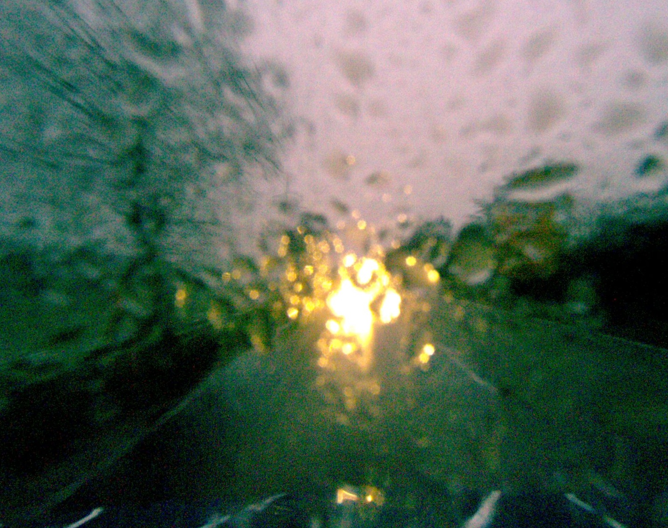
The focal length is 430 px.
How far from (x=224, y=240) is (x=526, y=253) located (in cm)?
1515

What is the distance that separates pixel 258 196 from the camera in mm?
16919

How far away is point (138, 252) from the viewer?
12.3 metres

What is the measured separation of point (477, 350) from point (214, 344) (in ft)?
20.0

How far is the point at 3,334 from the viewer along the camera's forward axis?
29.0 m

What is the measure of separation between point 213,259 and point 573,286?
19703 mm

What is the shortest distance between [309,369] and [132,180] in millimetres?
8087

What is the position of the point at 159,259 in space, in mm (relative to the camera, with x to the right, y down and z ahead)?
(-5059, -102, 12716)

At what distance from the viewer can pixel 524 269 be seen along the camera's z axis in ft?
70.8

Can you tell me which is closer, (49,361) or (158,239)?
(158,239)

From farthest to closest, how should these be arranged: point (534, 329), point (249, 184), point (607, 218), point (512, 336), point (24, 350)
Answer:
1. point (24, 350)
2. point (607, 218)
3. point (249, 184)
4. point (534, 329)
5. point (512, 336)

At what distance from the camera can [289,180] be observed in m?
16.1

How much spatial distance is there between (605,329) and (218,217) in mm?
12785

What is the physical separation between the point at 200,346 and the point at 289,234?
36101mm

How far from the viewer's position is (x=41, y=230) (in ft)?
25.1

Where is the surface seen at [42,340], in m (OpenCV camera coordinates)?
(-16.58, 4.43, 25.07)

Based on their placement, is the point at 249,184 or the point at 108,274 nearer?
the point at 108,274

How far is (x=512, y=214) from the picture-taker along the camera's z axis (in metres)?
21.7

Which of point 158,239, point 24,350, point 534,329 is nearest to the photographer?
point 534,329

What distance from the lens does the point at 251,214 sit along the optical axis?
17520 millimetres

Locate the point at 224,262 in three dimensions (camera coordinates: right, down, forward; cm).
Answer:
(-445, -5, 1778)

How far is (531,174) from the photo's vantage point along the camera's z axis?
3678cm
